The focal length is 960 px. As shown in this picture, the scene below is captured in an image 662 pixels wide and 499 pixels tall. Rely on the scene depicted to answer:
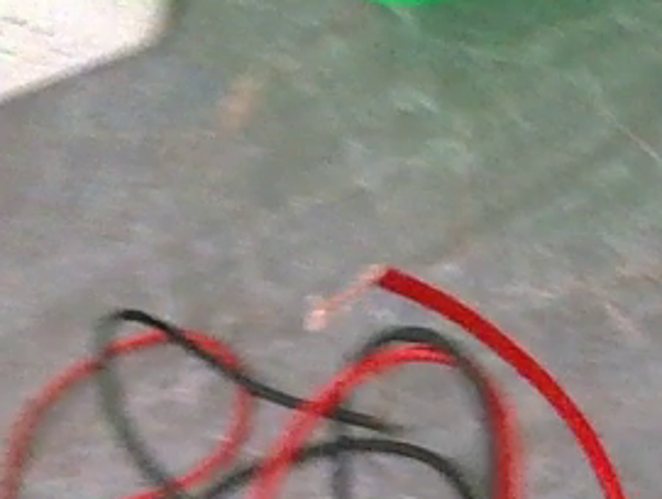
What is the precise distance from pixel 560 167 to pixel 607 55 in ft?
0.100

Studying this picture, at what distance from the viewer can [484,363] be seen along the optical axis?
23.1 centimetres

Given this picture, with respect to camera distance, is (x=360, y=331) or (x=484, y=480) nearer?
(x=484, y=480)

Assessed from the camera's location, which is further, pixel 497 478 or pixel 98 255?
pixel 98 255

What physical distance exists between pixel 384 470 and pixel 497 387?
0.119 ft

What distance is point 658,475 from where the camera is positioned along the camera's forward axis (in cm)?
19.7

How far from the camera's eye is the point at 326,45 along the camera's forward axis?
0.298 meters

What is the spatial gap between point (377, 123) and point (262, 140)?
42 millimetres

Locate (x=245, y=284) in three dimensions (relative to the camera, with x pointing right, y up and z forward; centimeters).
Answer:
(-2.5, -1.1, 28.5)

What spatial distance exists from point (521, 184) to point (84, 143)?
0.174m

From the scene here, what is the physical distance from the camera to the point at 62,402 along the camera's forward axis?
0.316m

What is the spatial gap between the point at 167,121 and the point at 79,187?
4.2cm

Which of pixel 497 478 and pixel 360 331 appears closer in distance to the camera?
pixel 497 478

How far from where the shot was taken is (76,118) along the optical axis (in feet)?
1.177

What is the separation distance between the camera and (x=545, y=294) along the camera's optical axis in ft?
0.746

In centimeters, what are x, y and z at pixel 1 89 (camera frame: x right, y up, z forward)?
(-11.7, 5.6, 36.5)

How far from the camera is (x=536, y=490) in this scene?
212 millimetres

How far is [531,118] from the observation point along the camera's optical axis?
247 mm

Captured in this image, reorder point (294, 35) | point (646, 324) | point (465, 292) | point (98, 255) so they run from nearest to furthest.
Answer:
point (646, 324) → point (465, 292) → point (294, 35) → point (98, 255)

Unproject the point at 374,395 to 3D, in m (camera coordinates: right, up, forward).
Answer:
(0.012, -0.038, 0.246)

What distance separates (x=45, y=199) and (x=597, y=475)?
229 millimetres

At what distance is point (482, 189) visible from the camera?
0.248m

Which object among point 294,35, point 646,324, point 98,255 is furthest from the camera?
point 98,255
